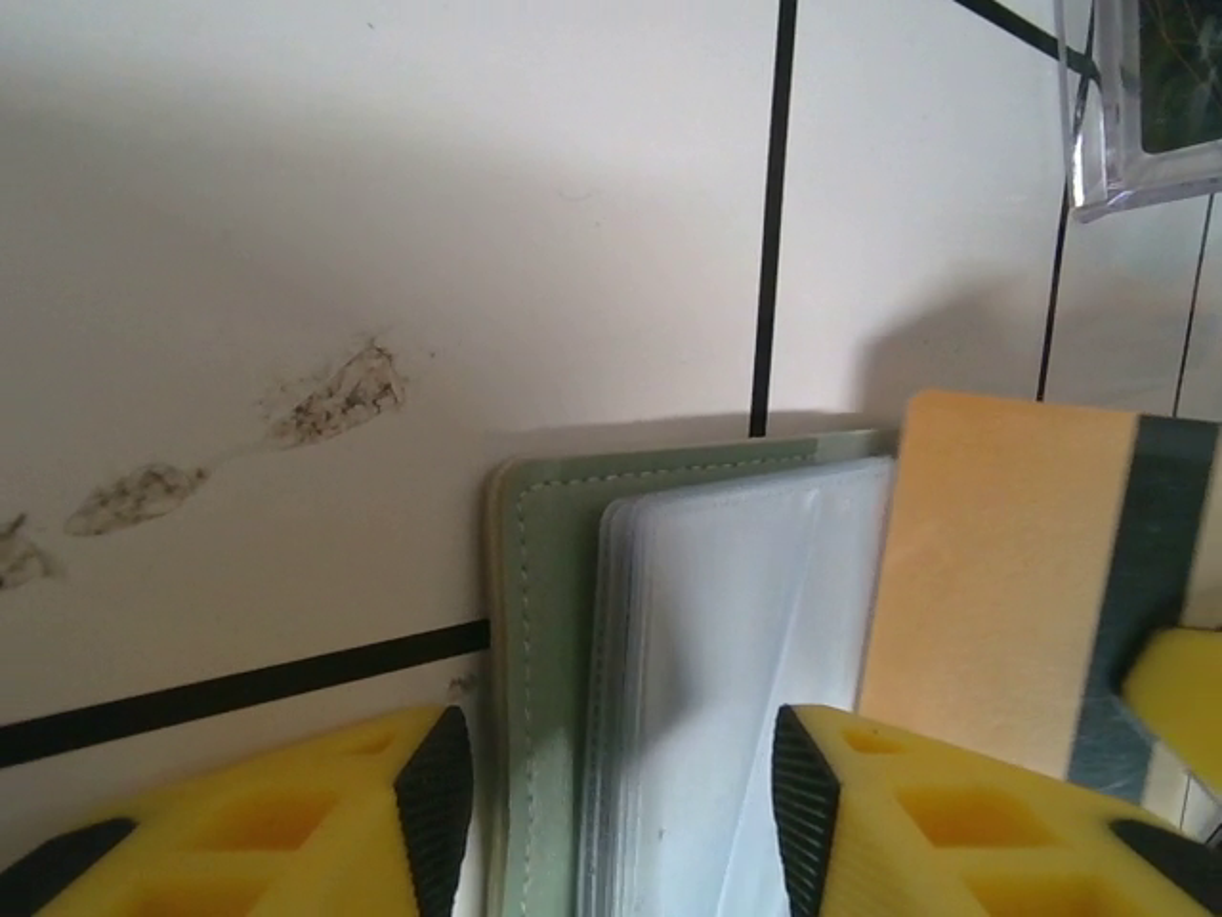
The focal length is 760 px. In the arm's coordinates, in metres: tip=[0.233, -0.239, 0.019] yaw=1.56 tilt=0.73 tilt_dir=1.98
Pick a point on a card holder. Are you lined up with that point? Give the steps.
Card holder: at (552, 650)
Spot straight below the gripper: (590, 719)
Offset right in the picture ≈ -0.003 m
Offset up in the picture ≈ 0.010 m
Picture right, in the arm's axes = (cos(yaw), sin(yaw)) = (cos(1.56), sin(1.56)) = (0.011, 1.000)
Picture up, in the arm's axes = (-sin(yaw), cos(yaw)) = (-1.000, 0.011)
Move = offset right * picture right + offset up * picture up = -0.003 * (0.011, 1.000) + 0.010 * (-1.000, 0.011) = (-0.010, -0.003) m
Target = tip + move = (0.233, -0.239) + (-0.010, -0.003) = (0.223, -0.242) m
Distance to move = sqrt((-0.010)^2 + (-0.003)^2) = 0.010 m
Lined up (within 0.02 m)? 0.010 < 0.02, so yes
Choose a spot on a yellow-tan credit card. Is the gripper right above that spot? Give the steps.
Yellow-tan credit card: at (1009, 575)
Spot straight below the gripper: (590, 719)
Offset right in the picture ≈ 0.071 m
Offset up in the picture ≈ 0.010 m
Picture right, in the arm's axes = (cos(yaw), sin(yaw)) = (cos(1.56), sin(1.56)) = (0.011, 1.000)
Picture up, in the arm's axes = (-sin(yaw), cos(yaw)) = (-1.000, 0.011)
Move = offset right * picture right + offset up * picture up = 0.071 * (0.011, 1.000) + 0.010 * (-1.000, 0.011) = (-0.009, 0.071) m
Target = tip + move = (0.233, -0.239) + (-0.009, 0.071) = (0.224, -0.168) m
Distance to move = sqrt((-0.009)^2 + 0.071^2) = 0.072 m
Lined up (within 0.02 m)? 0.072 >= 0.02, so no
